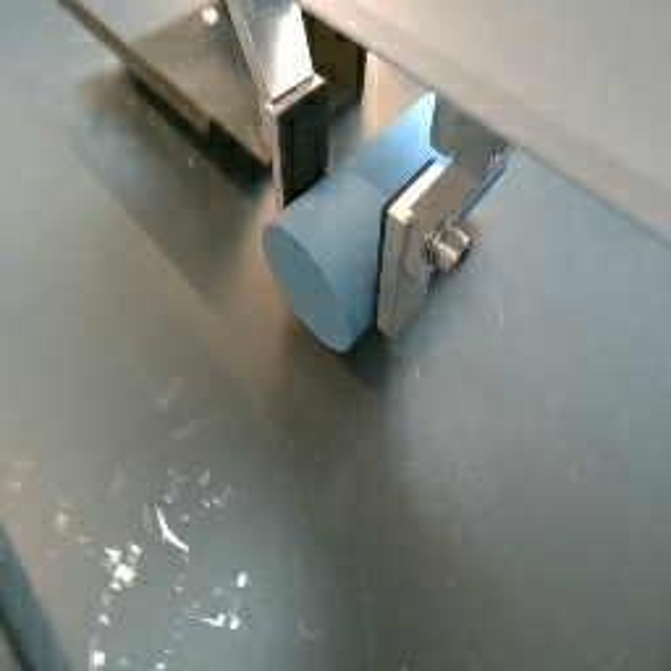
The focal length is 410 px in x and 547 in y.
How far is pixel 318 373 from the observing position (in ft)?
0.505

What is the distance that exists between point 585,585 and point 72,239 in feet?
0.717

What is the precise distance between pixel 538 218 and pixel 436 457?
11.3 cm

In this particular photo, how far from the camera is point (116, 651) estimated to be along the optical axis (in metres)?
0.112

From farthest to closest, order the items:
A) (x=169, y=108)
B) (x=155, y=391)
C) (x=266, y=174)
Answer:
(x=169, y=108) → (x=266, y=174) → (x=155, y=391)

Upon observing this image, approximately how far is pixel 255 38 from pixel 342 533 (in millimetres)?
119

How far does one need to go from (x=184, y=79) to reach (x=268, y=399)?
157 mm

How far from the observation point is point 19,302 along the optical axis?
16.3cm

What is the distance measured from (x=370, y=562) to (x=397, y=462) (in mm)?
27

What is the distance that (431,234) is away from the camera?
0.364ft

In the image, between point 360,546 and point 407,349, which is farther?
point 407,349

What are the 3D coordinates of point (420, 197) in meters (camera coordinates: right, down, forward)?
(0.026, -0.029, 0.114)

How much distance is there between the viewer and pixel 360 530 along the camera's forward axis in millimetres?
129

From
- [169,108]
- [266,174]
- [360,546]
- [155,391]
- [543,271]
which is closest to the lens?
[360,546]

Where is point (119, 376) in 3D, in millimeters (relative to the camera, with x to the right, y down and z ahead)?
(-77, 11, 150)

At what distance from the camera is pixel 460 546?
0.128 meters

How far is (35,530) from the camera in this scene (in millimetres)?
125

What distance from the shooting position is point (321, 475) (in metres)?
0.137

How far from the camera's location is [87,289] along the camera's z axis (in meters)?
0.167

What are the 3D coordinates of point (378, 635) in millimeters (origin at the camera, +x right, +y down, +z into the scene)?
(15, 65, 116)

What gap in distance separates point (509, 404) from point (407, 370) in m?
0.039

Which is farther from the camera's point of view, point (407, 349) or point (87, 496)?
point (407, 349)

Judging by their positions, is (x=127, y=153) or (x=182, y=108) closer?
(x=182, y=108)
